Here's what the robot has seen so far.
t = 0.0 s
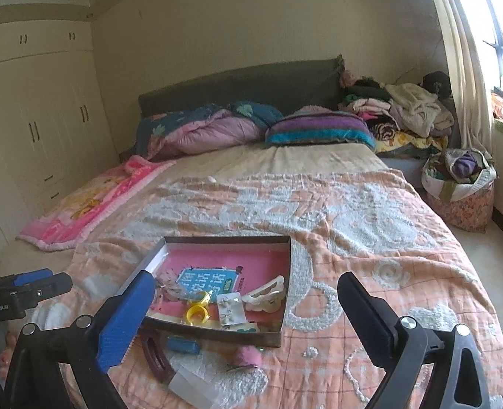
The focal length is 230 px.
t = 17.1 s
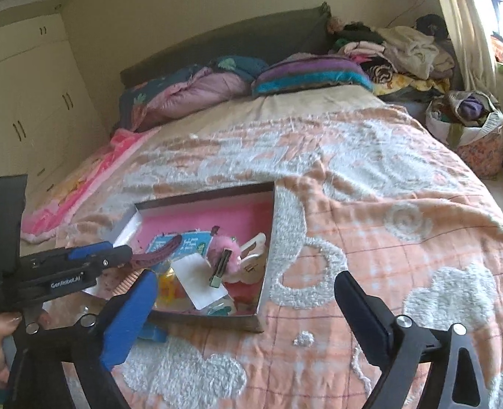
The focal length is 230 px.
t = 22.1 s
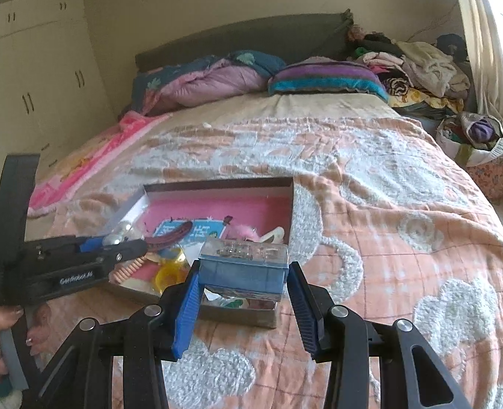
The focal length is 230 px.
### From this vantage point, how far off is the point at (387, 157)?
432 mm.

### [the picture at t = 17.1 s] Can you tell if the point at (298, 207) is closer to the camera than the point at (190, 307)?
Nope.

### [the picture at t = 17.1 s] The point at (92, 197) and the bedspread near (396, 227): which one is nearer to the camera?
The bedspread near (396, 227).

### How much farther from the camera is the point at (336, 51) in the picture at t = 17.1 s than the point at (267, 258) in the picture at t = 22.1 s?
1238 mm.

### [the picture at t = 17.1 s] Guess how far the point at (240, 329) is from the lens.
214 mm.

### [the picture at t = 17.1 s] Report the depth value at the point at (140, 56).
1865 mm.

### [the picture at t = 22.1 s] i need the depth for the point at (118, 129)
1282 mm.

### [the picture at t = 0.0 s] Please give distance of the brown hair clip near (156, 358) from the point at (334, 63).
2345 mm.

